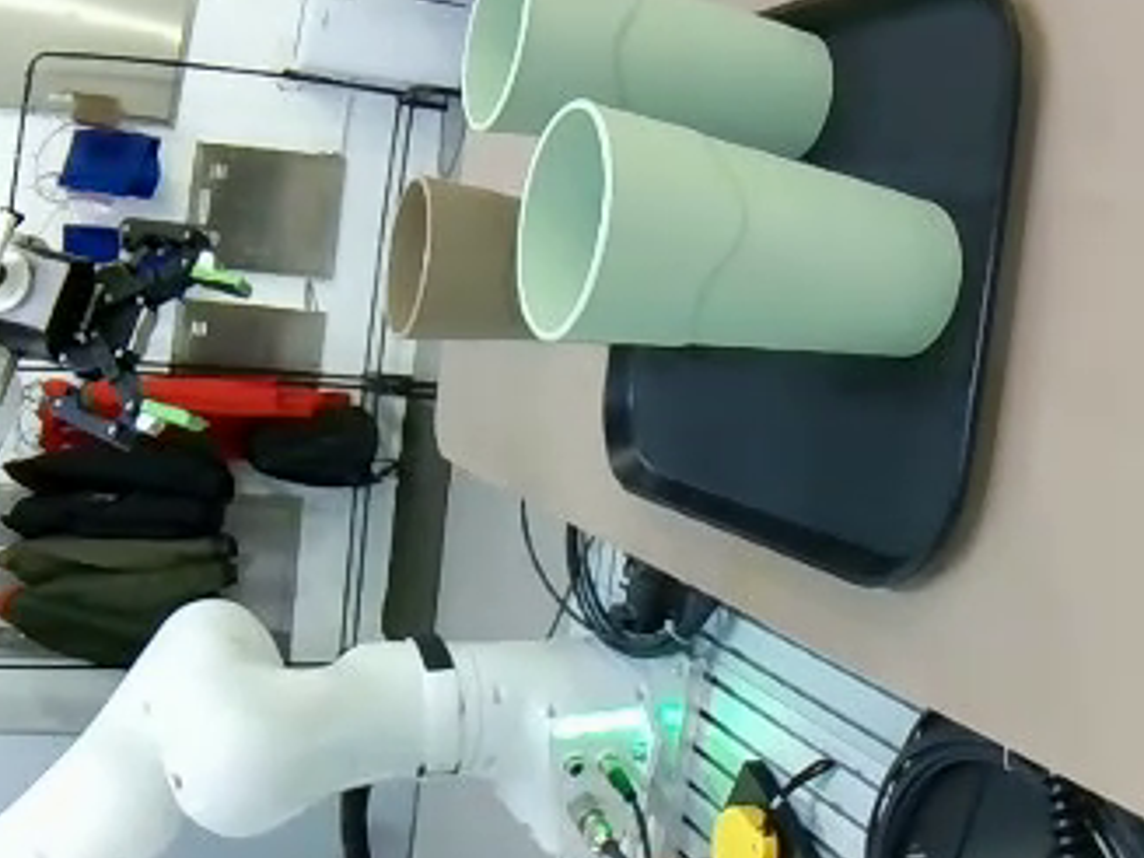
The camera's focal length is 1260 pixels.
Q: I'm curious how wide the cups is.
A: 7.6 cm
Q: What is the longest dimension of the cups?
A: 17.3 cm
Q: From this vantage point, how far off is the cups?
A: 43.4 cm
